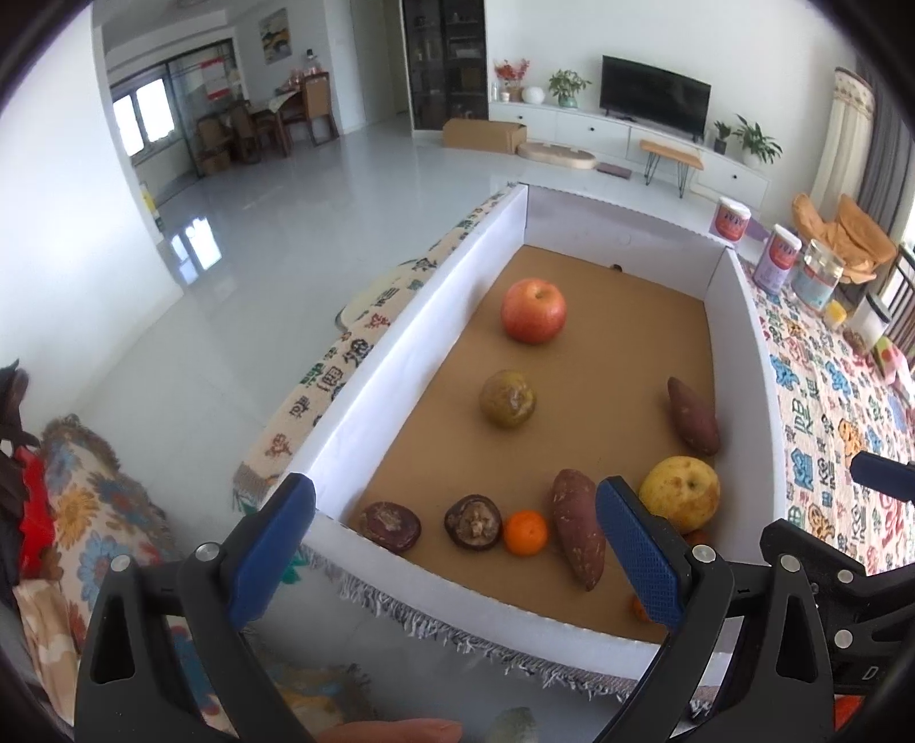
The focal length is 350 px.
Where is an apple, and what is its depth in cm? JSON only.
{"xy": [532, 305], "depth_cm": 32.7}
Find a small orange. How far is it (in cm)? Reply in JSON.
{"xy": [525, 532], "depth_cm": 22.3}
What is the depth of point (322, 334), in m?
1.220
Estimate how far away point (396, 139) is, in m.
2.880
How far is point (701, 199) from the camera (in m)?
1.962
